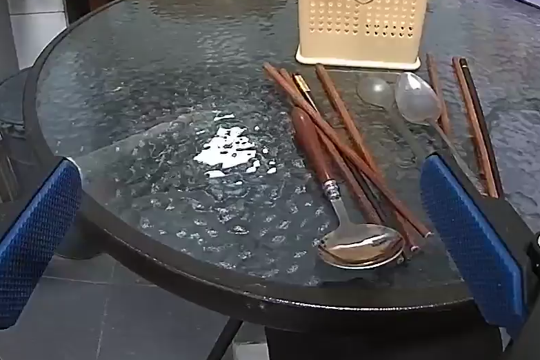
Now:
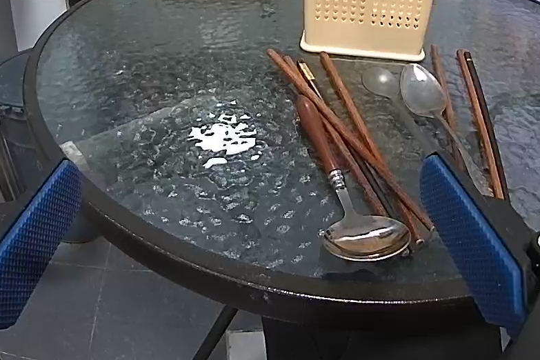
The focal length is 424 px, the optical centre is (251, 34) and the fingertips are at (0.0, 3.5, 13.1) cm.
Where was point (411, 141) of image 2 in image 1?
[406, 149]
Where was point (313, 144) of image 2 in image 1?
[308, 155]
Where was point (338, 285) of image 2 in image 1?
[333, 293]
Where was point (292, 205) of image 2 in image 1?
[287, 216]
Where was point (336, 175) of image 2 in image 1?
[331, 185]
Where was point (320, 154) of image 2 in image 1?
[315, 165]
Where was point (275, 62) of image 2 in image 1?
[270, 75]
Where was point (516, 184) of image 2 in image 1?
[512, 189]
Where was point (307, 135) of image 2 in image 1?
[302, 146]
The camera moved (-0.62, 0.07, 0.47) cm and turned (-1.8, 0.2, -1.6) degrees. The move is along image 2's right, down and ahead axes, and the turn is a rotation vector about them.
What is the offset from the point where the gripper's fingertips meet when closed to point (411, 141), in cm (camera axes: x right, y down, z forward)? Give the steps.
In image 1: (406, 149)
Lens distortion: large, but it has little effect on this depth
Corrected for the turn = (406, 149) rotated by (1.8, -0.2, 1.6) degrees = (400, 139)
Shift in x = 400 - 411 = -11 px
Pixels from centre = 400 - 251 = 149 px
Depth = (focal length * move right - pixels from centre * move ahead) / shift = (424 * (-0.62) - 149 * 0.47) / (-11) = (-262.88 - 70.03) / (-11) = -332.91 / (-11) = 30.3 cm
Right of the camera ~ 12.3 cm
Down from the camera ~ 8.2 cm
Offset = (right, down, depth) - fingertips = (12.3, 8.2, 30.3) - (0.0, 3.5, 13.1) = (12.3, 4.7, 17.2) cm
Would the fingertips close on that exact spot? no
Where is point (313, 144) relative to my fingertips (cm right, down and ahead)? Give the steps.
In image 1: (308, 155)
Lens distortion: small
Corrected for the turn = (308, 155) rotated by (1.8, -0.2, 1.6) degrees = (303, 142)
Shift in x = 303 - 313 = -10 px
Pixels from centre = 303 - 251 = 52 px
Depth = (focal length * move right - pixels from centre * move ahead) / shift = (424 * (-0.62) - 52 * 0.47) / (-10) = (-262.88 - 24.44) / (-10) = -287.32 / (-10) = 28.7 cm
Right of the camera ~ 4.3 cm
Down from the camera ~ 7.7 cm
Offset = (right, down, depth) - fingertips = (4.3, 7.7, 28.7) - (0.0, 3.5, 13.1) = (4.3, 4.2, 15.6) cm
Would the fingertips close on that exact spot? no
